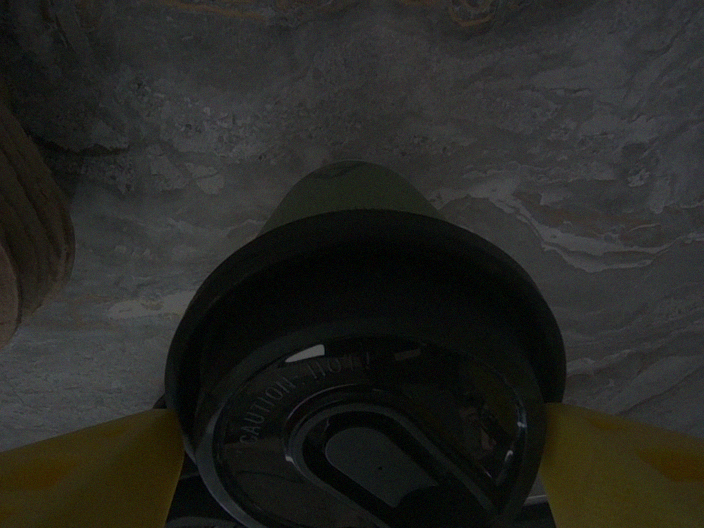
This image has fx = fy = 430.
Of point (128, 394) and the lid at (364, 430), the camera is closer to the lid at (364, 430).
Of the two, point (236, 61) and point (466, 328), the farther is point (236, 61).
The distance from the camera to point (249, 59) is 6.4 inches.
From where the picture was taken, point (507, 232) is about 7.9 inches away.
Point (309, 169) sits 7.2 inches from the camera.
